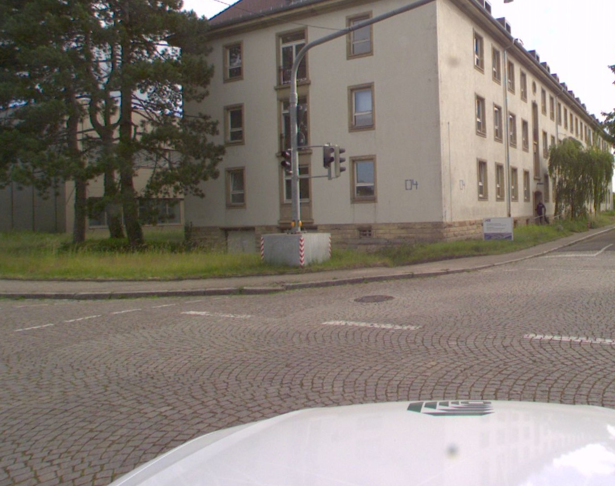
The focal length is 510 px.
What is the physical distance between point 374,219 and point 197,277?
1174cm

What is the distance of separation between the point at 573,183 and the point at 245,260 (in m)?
31.3

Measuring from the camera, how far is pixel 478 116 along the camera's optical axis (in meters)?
26.8

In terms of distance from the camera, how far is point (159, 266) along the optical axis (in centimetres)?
1600

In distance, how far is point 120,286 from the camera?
14.5 meters

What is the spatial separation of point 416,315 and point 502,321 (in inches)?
51.9

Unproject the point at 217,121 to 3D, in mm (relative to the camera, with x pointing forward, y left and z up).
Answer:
(30904, 4694, 6807)

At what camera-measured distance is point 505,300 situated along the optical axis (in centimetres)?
832

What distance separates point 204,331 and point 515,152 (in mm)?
28104

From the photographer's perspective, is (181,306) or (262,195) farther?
(262,195)

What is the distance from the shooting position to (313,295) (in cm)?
1105

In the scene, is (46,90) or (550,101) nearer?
(46,90)

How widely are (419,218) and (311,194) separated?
20.7ft

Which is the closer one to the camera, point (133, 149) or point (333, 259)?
point (333, 259)

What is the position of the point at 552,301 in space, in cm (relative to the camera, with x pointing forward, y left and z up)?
(786, -402, -99)

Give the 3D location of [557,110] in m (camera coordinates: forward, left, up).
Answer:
(40.48, -21.63, 11.31)

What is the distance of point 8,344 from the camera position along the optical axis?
801 cm

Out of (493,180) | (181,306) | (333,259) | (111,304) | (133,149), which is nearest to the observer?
(181,306)

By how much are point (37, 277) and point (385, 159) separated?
13942mm

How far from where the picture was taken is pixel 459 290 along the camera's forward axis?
986cm

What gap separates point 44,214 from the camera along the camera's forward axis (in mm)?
42229

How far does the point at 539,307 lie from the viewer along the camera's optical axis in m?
7.56

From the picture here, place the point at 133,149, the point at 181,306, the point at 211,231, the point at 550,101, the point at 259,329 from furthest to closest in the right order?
the point at 550,101 > the point at 211,231 > the point at 133,149 > the point at 181,306 > the point at 259,329
